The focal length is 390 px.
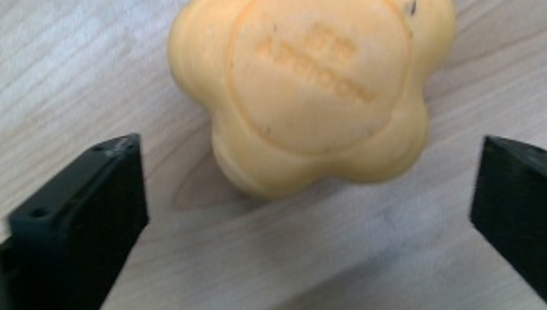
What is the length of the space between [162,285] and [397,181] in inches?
3.26

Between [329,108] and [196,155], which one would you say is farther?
[196,155]

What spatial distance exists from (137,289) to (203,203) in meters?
0.038

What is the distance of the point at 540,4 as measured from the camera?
0.111m

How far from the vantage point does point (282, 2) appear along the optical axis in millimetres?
68

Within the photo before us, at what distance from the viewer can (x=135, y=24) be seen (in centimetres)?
11.0

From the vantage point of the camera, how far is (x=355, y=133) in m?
0.084

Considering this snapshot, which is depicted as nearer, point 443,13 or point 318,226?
point 443,13

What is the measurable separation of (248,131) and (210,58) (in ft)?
0.061

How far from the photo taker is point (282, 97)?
8.2 cm

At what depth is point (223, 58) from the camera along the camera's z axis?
0.071m

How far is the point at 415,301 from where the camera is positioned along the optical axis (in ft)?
0.429

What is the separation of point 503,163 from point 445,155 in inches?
1.50

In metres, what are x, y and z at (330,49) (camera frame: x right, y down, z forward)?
(0.011, -0.020, 0.075)

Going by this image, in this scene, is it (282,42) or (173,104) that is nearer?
(282,42)

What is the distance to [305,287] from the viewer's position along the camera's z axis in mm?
129

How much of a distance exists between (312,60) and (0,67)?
0.308 feet

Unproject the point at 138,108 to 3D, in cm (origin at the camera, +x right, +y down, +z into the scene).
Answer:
(-4.0, -1.4, 11.5)

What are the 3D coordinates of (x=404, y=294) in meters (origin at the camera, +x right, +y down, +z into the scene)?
(0.043, 0.046, 0.130)

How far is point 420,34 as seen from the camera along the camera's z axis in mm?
71
